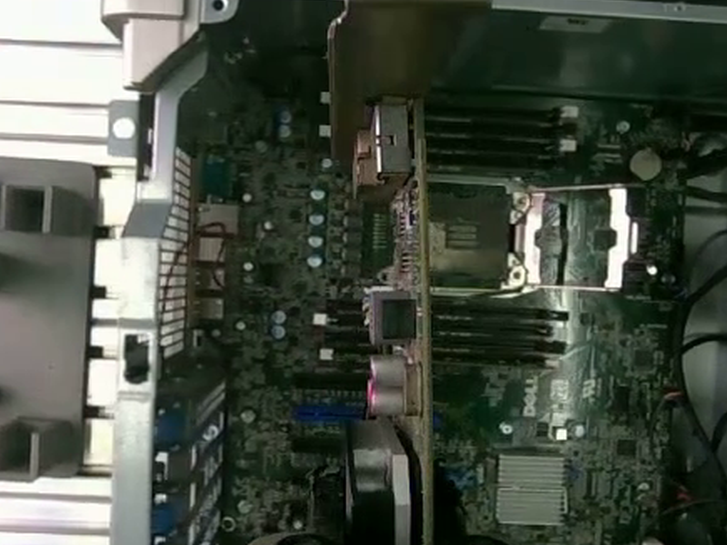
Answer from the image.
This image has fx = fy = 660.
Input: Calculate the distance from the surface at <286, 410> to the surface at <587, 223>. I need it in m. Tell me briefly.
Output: Roughly 0.223 m in a straight line.
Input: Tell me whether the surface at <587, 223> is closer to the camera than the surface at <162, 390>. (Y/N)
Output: N.
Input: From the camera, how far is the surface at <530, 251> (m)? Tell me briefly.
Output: Its depth is about 0.411 m.
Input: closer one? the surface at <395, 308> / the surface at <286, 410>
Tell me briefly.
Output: I'd say the surface at <395, 308>.
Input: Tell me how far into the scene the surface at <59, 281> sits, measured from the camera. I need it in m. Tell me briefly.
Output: Somewhere near 0.426 m.
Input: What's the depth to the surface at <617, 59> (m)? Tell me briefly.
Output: 0.343 m.
